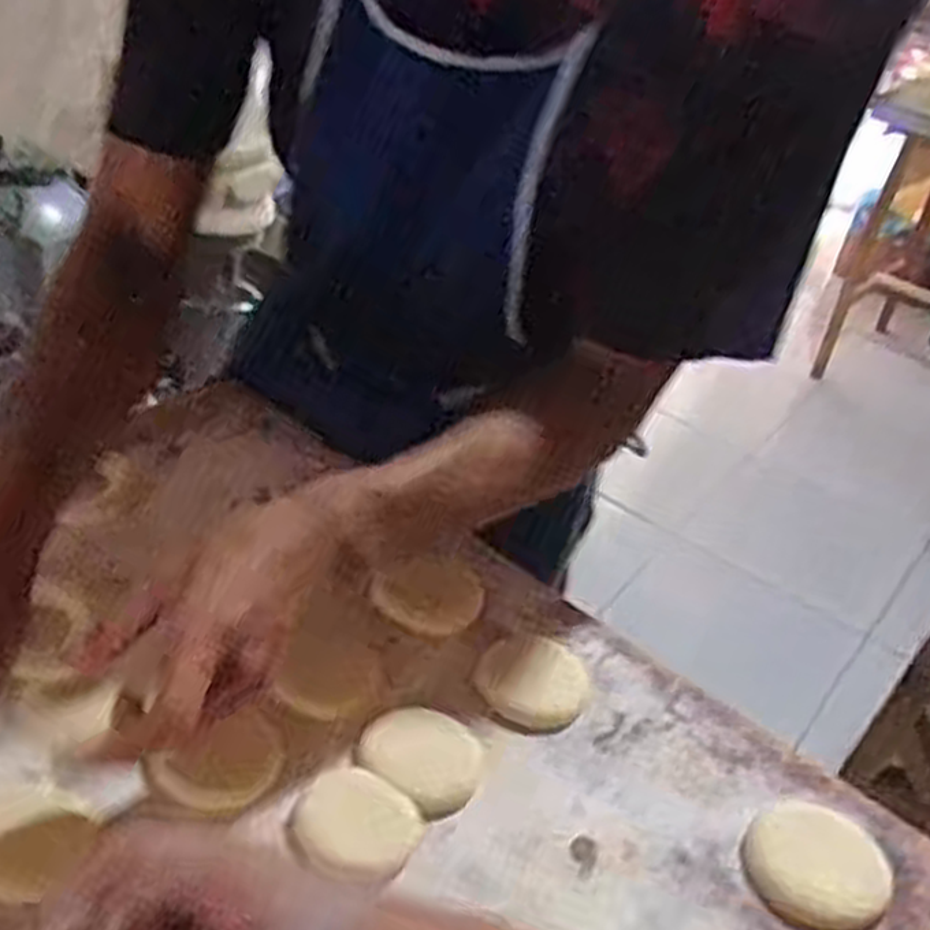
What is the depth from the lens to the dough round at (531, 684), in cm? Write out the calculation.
Edges: (472, 681), (590, 681)
Actual size parallel to the image plane ≈ 6.9 cm
Apparent size = 590 − 472 = 118 px
Focal length ≈ 1090 px
Depth = focal length × actual size ÷ apparent size = 1090 × 6.9 ÷ 118 = 63.7 cm
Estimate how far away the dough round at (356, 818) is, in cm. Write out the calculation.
Edges: (301, 792), (406, 862)
Actual size parallel to the image plane ≈ 6.5 cm
Apparent size = √((406 − 301)² + (862 − 792)²) = 126 px
Depth = focal length × actual size ÷ apparent size = 1090 × 6.5 ÷ 126 = 56.2 cm
